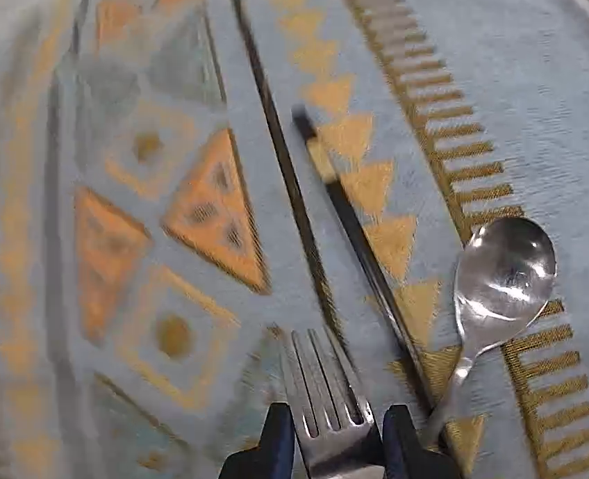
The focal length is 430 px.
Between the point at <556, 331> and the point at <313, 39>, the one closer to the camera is the point at <556, 331>.
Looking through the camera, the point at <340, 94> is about 19.4 cm away.
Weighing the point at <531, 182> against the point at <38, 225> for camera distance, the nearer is the point at <531, 182>.
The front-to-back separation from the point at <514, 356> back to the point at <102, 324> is 4.1 cm.
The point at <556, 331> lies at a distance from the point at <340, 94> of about 14.0 cm.
